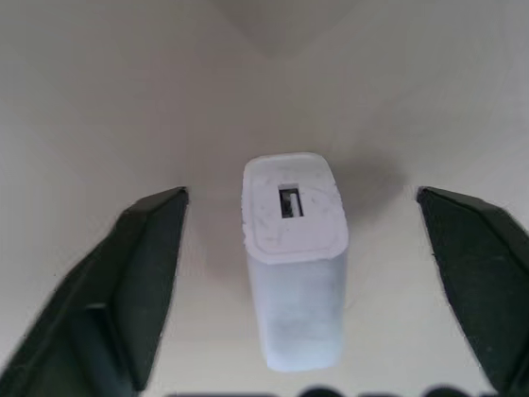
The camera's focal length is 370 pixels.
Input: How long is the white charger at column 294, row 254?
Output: ~6.0 centimetres
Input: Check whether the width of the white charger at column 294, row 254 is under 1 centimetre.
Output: nope
